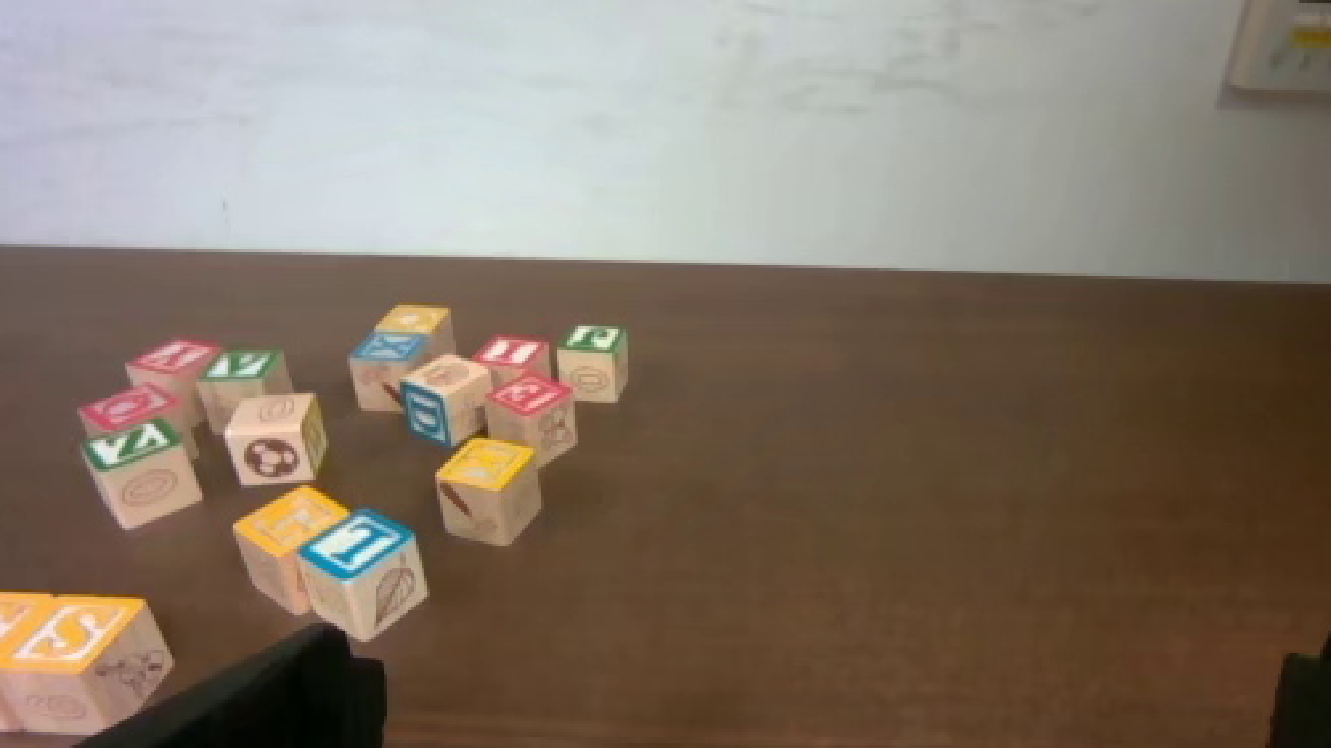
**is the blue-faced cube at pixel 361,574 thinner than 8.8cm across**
yes

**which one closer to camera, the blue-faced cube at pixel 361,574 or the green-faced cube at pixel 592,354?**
the blue-faced cube

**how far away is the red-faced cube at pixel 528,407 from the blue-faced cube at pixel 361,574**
11.5cm

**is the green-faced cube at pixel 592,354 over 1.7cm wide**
yes

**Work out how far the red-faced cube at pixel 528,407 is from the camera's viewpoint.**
39.6cm

